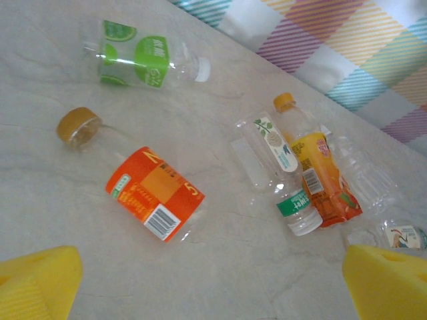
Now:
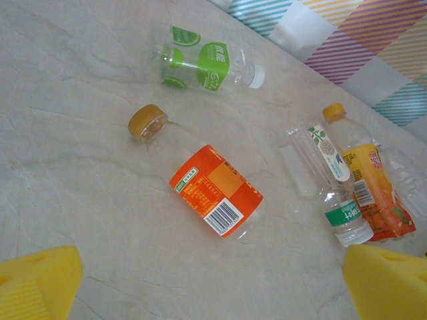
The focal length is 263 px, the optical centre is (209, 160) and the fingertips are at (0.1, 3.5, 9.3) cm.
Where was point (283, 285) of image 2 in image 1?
[236, 279]
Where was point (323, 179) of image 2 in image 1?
[271, 171]
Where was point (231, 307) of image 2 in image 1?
[181, 308]
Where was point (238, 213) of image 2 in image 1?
[174, 218]
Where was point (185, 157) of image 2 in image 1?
[119, 162]
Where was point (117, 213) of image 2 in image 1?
[51, 225]
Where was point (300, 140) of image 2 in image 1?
[247, 133]
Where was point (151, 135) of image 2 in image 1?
[86, 139]
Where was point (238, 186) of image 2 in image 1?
[175, 190]
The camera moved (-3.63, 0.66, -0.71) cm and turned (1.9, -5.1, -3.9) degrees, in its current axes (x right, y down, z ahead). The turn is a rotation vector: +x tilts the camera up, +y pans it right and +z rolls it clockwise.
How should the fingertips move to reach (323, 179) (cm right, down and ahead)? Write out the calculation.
In image 1: (271, 171)
Lens distortion: small
With the camera's turn undone = (271, 171) rotated by (-1.9, 5.1, 3.9) degrees = (295, 185)
Parallax in x = 295 - 323 = -28 px
Pixels from centre = 295 - 209 = 86 px
Depth = (focal length · move right - pixels from centre · move ahead) / parallax = (263 · (-3.63) - 86 · (-0.71)) / (-28) = (-954.69 - (-61.06)) / (-28) = -893.63 / (-28) = 31.9 cm
Right of the camera ≈ 14.0 cm
Down from the camera ≈ 2.3 cm
Offset = (right, down, depth) - fingertips = (14.0, 2.3, 31.9) - (0.1, 3.5, 9.3) = (13.9, -1.2, 22.6) cm
Between the fingers? no
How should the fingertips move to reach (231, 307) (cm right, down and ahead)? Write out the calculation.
In image 1: (181, 308)
Lens distortion: small
With the camera's turn undone = (181, 308) rotated by (-1.9, 5.1, 3.9) degrees = (194, 317)
Parallax in x = 194 - 231 = -37 px
Pixels from centre = 194 - 209 = -15 px
Depth = (focal length · move right - pixels from centre · move ahead) / parallax = (263 · (-3.63) - (-15) · (-0.71)) / (-37) = (-954.69 - 10.65) / (-37) = -965.34 / (-37) = 26.1 cm
Right of the camera = (x - centre x) · depth / focal length = (231 - 209) · 26.1 / 263 = 2.2 cm
Down from the camera = (y - centre y) · depth / focal length = (307 - 160) · 26.1 / 263 = 14.6 cm
Offset = (right, down, depth) - fingertips = (2.2, 14.6, 26.1) - (0.1, 3.5, 9.3) = (2.1, 11.1, 16.8) cm
Between the fingers? no
